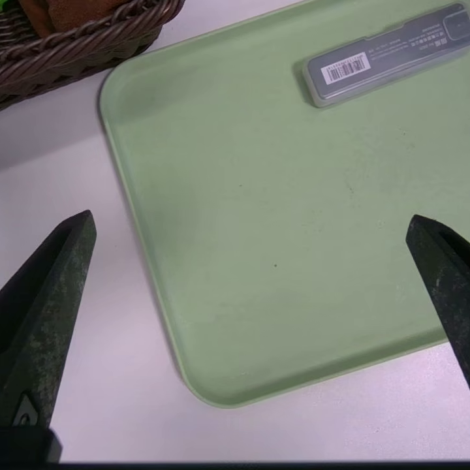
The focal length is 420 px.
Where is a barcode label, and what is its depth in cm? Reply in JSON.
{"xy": [350, 66], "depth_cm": 30.4}
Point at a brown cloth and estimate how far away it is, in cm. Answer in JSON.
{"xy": [62, 18], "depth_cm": 26.5}
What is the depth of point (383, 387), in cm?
30.4
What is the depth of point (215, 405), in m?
0.300
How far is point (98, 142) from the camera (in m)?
0.330
